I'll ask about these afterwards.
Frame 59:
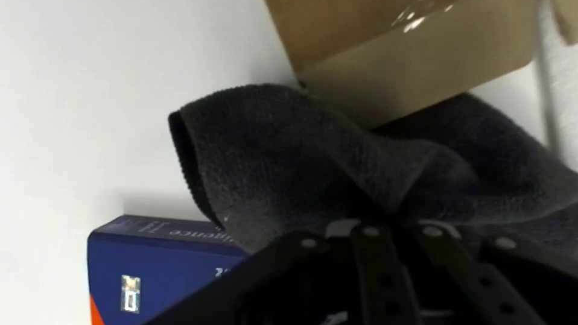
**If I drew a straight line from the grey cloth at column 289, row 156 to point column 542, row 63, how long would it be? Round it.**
My estimate is 16 cm.

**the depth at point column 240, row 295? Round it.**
Looks like 10 cm.

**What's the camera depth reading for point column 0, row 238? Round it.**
Close to 36 cm.

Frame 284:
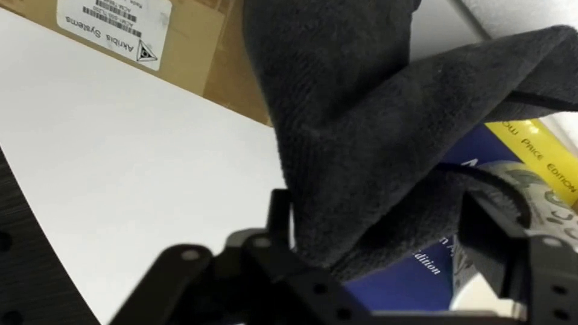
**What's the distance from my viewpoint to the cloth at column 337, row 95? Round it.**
Roughly 20 cm.

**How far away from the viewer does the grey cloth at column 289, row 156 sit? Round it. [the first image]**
Estimated at 17 cm.

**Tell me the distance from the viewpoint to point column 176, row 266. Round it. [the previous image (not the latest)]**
Maybe 27 cm.

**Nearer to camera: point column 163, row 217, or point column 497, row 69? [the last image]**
It's point column 497, row 69.

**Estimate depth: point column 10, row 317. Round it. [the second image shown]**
Somewhere near 178 cm.

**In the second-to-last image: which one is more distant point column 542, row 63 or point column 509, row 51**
I think point column 542, row 63.

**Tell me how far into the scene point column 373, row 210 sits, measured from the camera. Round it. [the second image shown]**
The camera is 17 cm from point column 373, row 210.

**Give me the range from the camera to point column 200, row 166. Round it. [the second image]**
Looks like 39 cm.

